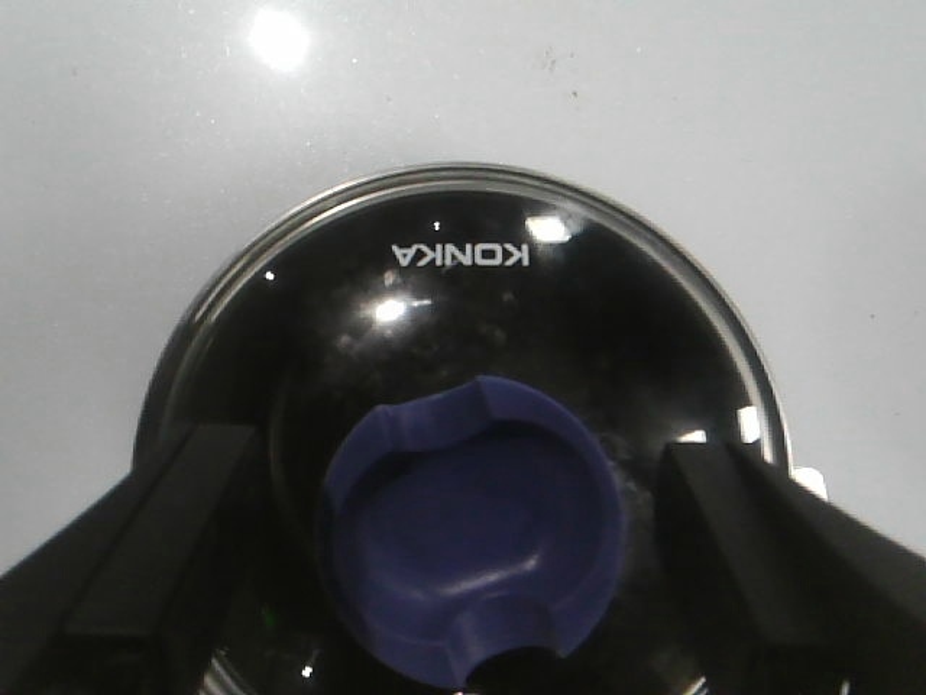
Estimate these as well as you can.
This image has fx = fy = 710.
[INFO] width of the knob: 60 mm
